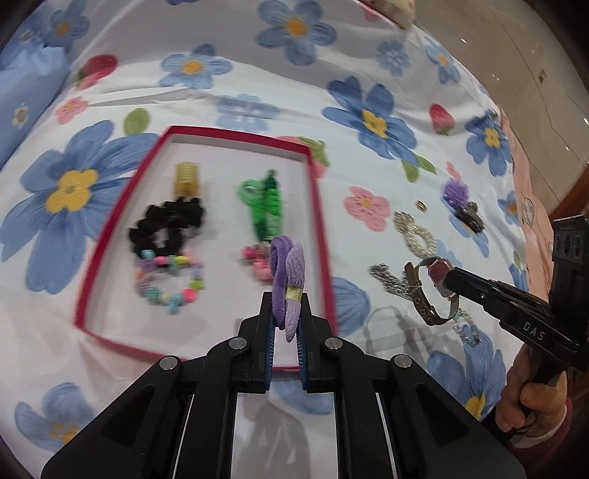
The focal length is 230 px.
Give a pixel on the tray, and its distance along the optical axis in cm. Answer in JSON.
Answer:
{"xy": [315, 207], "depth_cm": 25.1}

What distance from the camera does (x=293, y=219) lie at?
0.853 feet

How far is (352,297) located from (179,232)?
178 millimetres

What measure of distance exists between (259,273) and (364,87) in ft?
1.72

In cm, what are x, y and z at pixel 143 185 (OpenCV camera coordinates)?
(-16.5, -6.7, 22.4)

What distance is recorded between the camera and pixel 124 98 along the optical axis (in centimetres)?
27.6

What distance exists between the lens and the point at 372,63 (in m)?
0.40

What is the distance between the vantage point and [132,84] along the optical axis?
28.4 centimetres

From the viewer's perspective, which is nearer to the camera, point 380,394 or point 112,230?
point 380,394

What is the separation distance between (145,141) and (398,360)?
36.4 centimetres

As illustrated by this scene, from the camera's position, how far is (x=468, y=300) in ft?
0.84

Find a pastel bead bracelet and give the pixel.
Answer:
(167, 278)

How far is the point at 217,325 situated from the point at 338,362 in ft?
0.42

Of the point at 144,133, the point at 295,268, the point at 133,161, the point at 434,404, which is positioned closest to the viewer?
the point at 434,404

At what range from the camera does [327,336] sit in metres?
0.09

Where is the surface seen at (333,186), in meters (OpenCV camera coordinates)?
(0.070, -0.079, 0.312)

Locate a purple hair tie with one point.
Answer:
(291, 272)

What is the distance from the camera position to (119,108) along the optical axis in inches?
10.60

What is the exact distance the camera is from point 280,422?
0.13 meters

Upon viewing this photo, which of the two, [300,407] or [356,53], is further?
[356,53]

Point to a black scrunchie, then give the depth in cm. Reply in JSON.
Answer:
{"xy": [167, 224], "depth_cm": 19.1}
